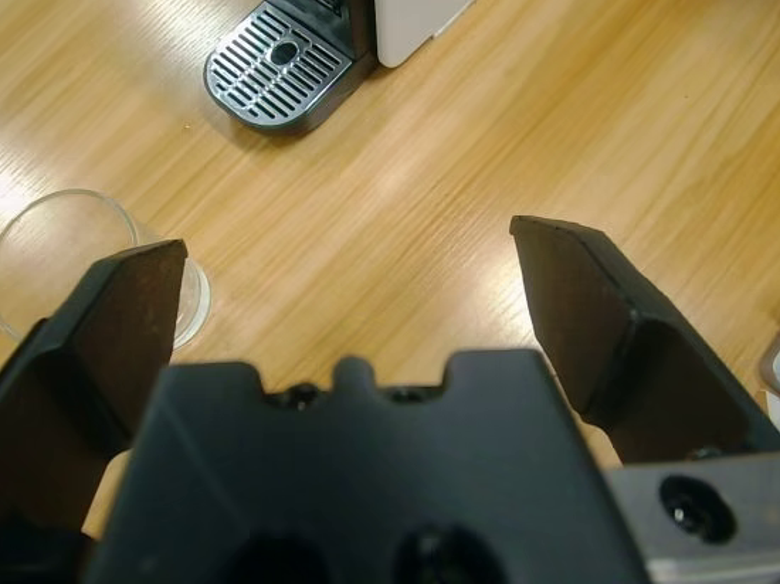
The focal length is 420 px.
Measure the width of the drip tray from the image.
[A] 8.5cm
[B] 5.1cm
[A] 8.5cm
